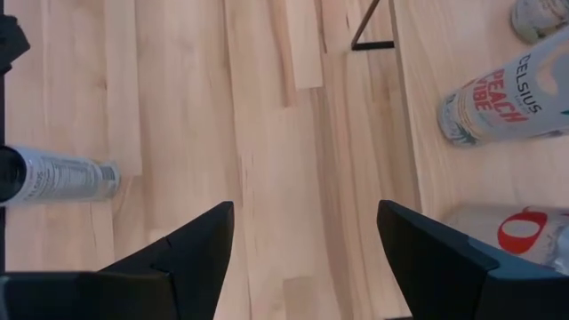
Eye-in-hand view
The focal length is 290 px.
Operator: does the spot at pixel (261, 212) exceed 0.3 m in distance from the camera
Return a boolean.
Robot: True
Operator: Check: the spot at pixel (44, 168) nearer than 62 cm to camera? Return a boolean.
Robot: True
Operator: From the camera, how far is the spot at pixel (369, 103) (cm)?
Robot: 43 cm
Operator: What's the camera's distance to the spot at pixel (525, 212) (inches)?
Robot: 7 in
